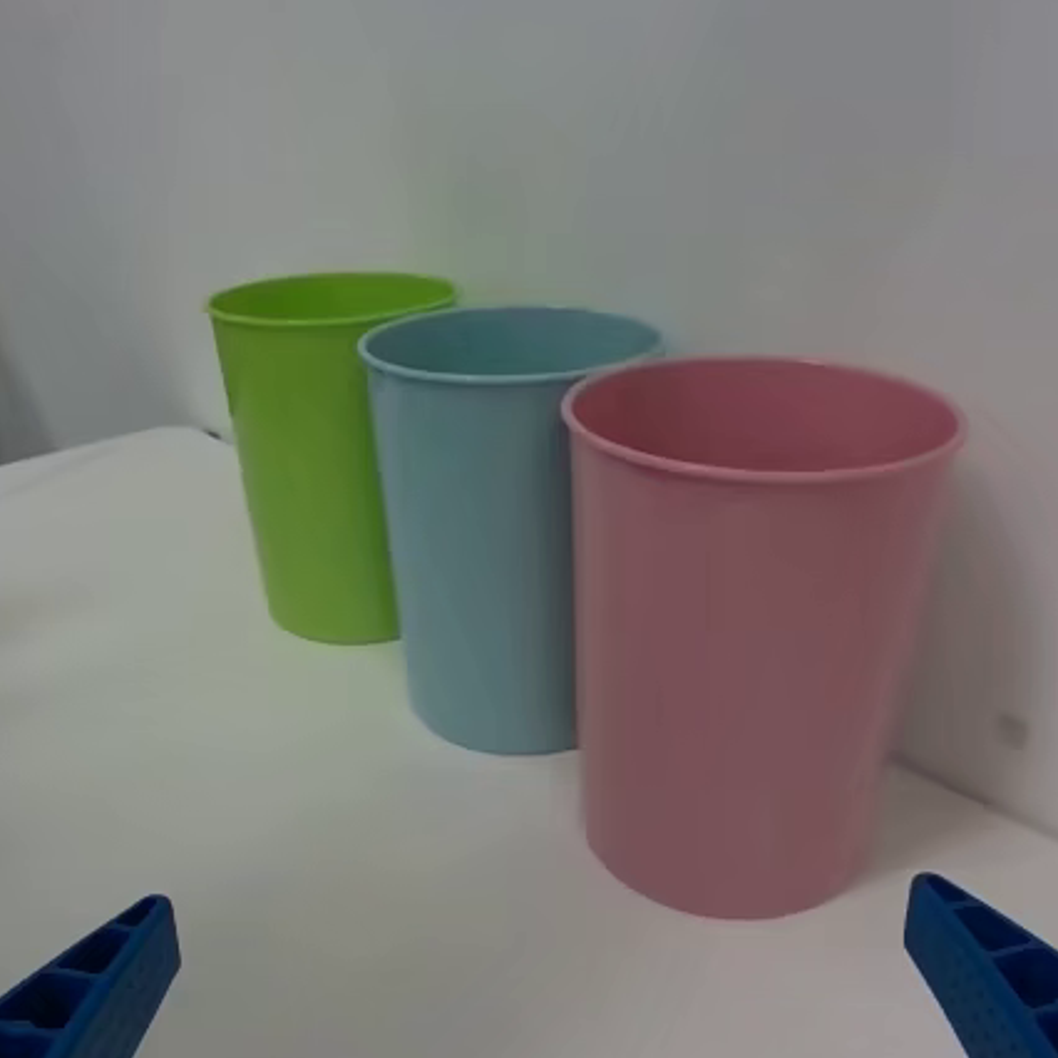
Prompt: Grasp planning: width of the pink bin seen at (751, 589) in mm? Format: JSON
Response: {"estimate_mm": 142}

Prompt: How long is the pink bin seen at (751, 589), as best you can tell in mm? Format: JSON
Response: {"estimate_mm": 263}

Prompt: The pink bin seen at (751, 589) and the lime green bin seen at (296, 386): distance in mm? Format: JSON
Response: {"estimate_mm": 338}

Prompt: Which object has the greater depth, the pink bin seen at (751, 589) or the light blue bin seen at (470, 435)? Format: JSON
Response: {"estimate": "light blue bin"}

